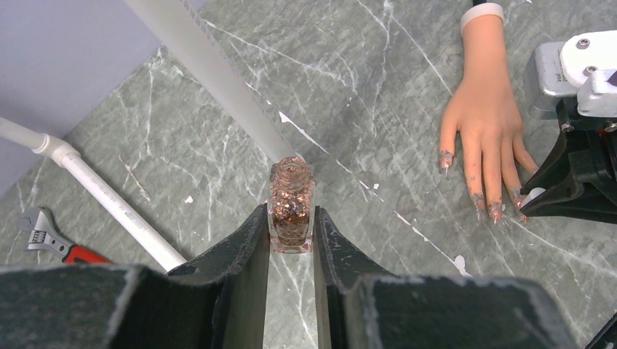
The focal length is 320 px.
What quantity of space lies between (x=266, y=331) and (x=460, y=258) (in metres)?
0.237

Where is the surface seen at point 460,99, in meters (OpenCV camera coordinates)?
(0.181, -0.091, 0.369)

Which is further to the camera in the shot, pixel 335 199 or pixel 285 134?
pixel 285 134

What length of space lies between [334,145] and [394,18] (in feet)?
0.709

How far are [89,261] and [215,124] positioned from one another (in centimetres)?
26.0

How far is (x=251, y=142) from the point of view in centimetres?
45.0

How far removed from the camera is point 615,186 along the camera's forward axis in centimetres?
19.7

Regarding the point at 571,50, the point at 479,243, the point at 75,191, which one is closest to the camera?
the point at 571,50

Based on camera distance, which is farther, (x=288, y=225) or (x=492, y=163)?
(x=492, y=163)

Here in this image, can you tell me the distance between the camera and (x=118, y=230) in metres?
0.455

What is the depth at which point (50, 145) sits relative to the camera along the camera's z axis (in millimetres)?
475

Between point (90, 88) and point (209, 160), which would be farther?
point (90, 88)

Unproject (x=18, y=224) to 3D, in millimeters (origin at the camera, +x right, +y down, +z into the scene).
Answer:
(-454, 75, 488)

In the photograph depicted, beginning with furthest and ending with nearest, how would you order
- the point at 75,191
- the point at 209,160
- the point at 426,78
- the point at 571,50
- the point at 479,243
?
the point at 75,191 > the point at 209,160 > the point at 426,78 > the point at 479,243 > the point at 571,50

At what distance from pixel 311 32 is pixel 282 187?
0.415m

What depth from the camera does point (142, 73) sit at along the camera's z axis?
541 mm

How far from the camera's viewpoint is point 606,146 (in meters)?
0.201

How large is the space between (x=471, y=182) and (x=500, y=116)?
83mm

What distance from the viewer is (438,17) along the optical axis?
0.444 metres

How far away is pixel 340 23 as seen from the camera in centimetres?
47.8

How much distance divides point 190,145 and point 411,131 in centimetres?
31.6

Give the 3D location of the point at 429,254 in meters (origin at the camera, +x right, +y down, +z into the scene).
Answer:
(0.138, 0.088, 0.355)

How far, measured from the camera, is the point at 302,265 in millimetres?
382
